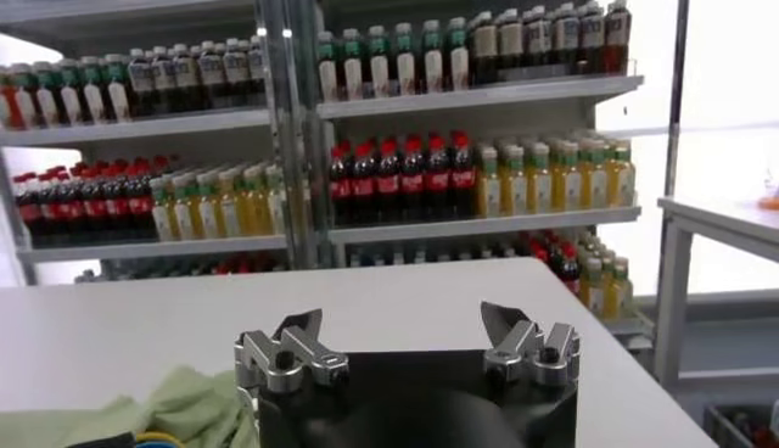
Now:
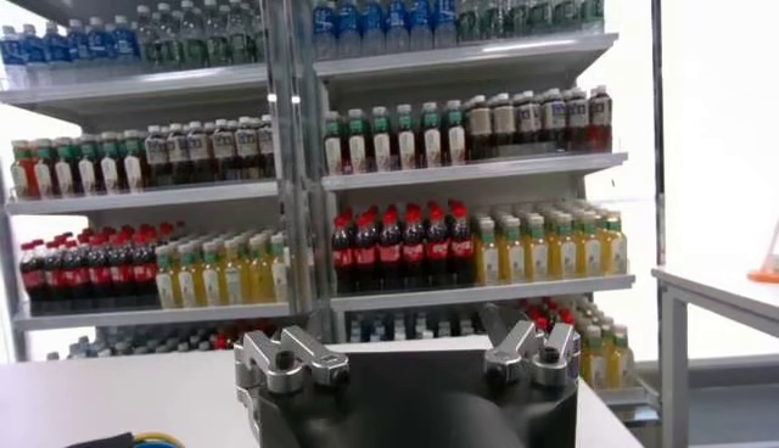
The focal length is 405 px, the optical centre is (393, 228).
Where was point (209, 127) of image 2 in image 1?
[196, 50]
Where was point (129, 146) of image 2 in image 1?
[112, 72]
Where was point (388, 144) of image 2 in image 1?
[387, 67]
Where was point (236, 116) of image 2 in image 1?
[224, 38]
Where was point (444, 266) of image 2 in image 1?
[445, 197]
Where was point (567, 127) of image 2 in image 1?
[580, 47]
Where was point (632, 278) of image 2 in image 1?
[638, 210]
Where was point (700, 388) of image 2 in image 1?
[698, 322]
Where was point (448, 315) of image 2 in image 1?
[448, 249]
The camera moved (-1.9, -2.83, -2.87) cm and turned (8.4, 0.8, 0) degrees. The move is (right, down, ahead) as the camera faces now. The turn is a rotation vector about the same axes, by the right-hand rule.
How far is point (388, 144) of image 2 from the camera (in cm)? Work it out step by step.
Match in image 1: (387, 67)
Lens distortion: small
Corrected for the turn = (387, 67) rotated by (-8.4, -0.8, 0) degrees = (382, 132)
Shift in y = 132 - 144 = -12 px
Pixels from centre = 132 - 228 = -96 px
Depth = (focal length · move down - pixels from centre · move ahead) / shift = (405 · (-2.83) - (-96) · (-2.87)) / (-12) = (-1146.15 - 275.52) / (-12) = -1421.67 / (-12) = 118.5 cm
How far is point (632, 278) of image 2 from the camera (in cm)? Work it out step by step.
Match in image 1: (638, 210)
Lens distortion: small
Corrected for the turn = (638, 210) rotated by (-8.4, -0.8, 0) degrees = (631, 269)
Shift in y = 269 - 278 = -9 px, too small to triangulate
Estimated depth ≈ 114.4 cm
